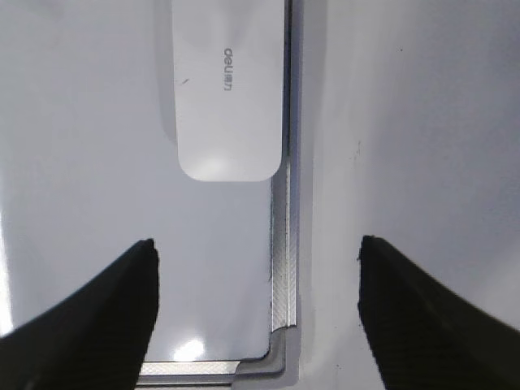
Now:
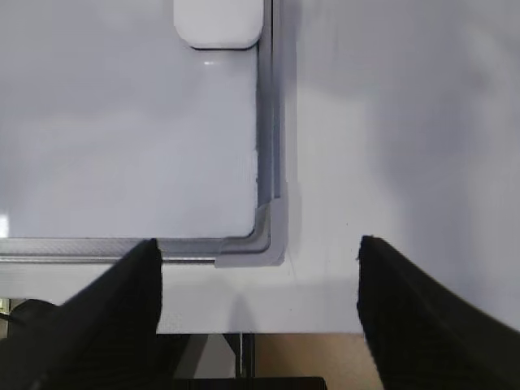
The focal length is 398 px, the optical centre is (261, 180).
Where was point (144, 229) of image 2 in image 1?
[160, 349]
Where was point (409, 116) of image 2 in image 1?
[427, 233]
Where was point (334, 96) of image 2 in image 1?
[351, 212]
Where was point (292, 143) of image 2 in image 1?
[306, 260]
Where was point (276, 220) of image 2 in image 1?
[291, 346]
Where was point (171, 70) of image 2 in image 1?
[177, 188]
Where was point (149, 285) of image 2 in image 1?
on the gripper
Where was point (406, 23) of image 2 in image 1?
[433, 132]
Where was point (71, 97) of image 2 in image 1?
[71, 219]
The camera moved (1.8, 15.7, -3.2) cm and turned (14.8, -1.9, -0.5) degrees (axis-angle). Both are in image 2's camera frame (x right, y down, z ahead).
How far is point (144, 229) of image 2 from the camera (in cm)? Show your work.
In image 1: (160, 349)
Lens distortion: small
With the camera's turn undone = (160, 349) rotated by (-14.8, 1.9, 0.5) degrees = (157, 485)
Shift in y = 485 − 229 = 256 px
Pixels from centre = 485 − 180 = 305 px
Depth = (focal length × move down − pixels from centre × move ahead) ÷ shift = (398 × 15.7 − 305 × (-3.2)) ÷ 256 = (6248.6 − (-976)) ÷ 256 = 7224.6 ÷ 256 = 28.2 cm
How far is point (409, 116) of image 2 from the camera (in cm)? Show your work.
In image 1: (427, 233)
Lens distortion: small
With the camera's turn undone = (427, 233) rotated by (-14.8, 1.9, 0.5) degrees = (455, 347)
Shift in y = 347 − 116 = 231 px
Pixels from centre = 347 − 180 = 167 px
Depth = (focal length × move down − pixels from centre × move ahead) ÷ shift = (398 × 15.7 − 167 × (-3.2)) ÷ 231 = (6248.6 − (-534.4)) ÷ 231 = 6783 ÷ 231 = 29.4 cm
